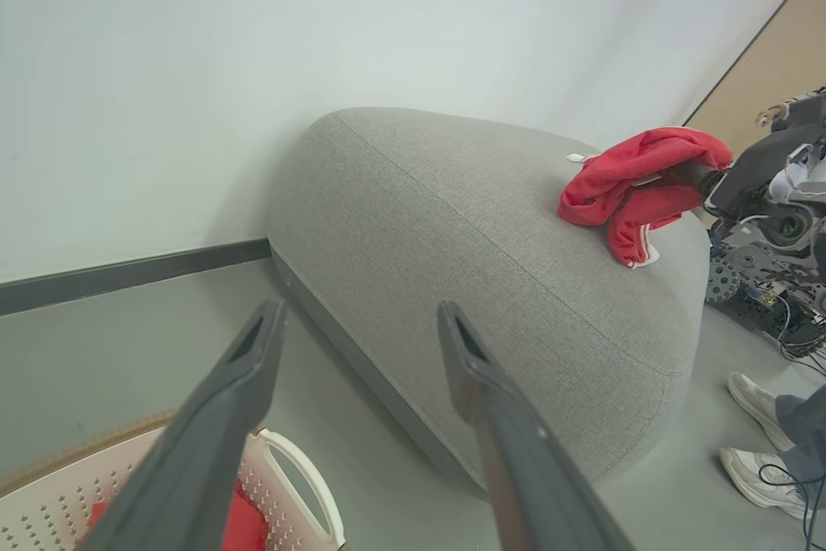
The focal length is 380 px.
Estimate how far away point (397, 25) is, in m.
0.530
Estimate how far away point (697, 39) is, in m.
1.114
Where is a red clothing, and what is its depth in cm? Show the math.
Location: (600, 196)
Edge pixels: (604, 152), (682, 211)
Span in pixels = √((682 - 604)² + (211 - 152)²) = 98 px
Real span ≈ 10.1 cm
Distance from the camera = focal length × real span / span in pixels = 380 × 10.1 / 98 = 39.2 cm
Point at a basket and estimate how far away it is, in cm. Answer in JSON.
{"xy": [27, 528], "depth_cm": 26.9}
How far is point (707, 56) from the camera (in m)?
1.237
